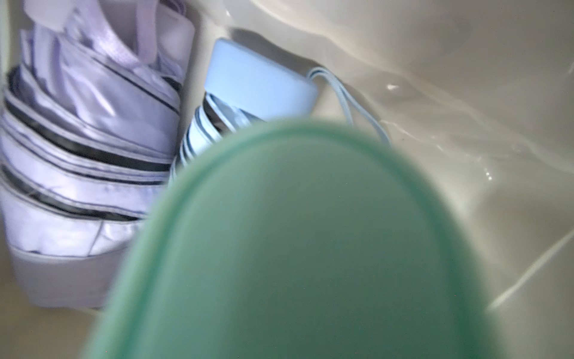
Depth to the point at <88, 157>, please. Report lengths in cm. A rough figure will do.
8 cm
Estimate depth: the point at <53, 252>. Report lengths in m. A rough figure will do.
0.09 m
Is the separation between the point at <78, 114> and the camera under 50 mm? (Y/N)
N
